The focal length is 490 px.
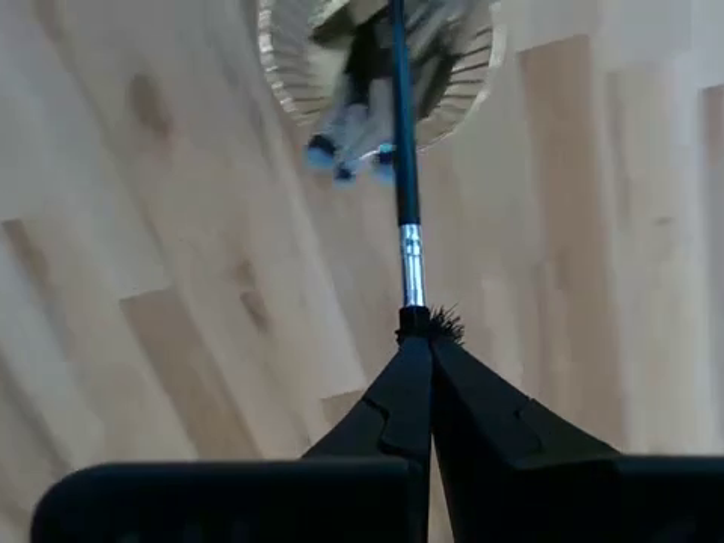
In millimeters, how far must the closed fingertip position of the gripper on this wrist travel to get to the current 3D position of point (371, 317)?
201

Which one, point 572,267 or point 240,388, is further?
point 240,388

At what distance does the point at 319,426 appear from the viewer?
33.9 cm

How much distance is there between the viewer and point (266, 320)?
1.028 feet

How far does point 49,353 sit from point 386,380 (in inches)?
12.80

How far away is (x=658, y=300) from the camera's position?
0.296m

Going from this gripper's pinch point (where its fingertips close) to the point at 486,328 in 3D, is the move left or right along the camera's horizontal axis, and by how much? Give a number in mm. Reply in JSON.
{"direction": "right", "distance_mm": 63}

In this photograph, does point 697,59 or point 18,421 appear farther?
point 18,421

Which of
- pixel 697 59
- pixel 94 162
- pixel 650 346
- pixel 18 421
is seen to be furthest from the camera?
pixel 18 421

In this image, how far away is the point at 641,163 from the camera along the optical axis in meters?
0.269

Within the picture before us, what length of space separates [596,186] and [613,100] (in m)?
0.047

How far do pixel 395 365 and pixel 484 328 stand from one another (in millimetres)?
231

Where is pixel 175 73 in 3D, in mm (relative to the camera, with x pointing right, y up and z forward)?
(-99, 105, 266)

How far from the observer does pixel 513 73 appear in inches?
10.09

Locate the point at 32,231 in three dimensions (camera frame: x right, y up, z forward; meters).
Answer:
(-0.196, 0.024, 0.300)

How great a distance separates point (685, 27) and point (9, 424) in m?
0.485

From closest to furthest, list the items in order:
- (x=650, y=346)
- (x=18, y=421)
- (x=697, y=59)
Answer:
(x=697, y=59) → (x=650, y=346) → (x=18, y=421)

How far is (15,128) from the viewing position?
28.0 cm

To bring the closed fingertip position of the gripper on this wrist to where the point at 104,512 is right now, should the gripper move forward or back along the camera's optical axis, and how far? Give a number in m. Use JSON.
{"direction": "back", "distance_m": 0.072}

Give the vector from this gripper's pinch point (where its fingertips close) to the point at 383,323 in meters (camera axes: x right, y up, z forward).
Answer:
(-0.002, -0.014, 0.202)

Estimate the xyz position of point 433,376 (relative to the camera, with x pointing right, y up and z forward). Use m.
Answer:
(0.013, -0.019, 0.087)

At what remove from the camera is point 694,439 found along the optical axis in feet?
1.081

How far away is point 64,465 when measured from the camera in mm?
361

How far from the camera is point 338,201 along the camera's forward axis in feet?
0.935

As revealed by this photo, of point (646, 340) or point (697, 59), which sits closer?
point (697, 59)

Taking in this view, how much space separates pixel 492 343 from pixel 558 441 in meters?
0.257

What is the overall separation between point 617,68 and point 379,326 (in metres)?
0.198
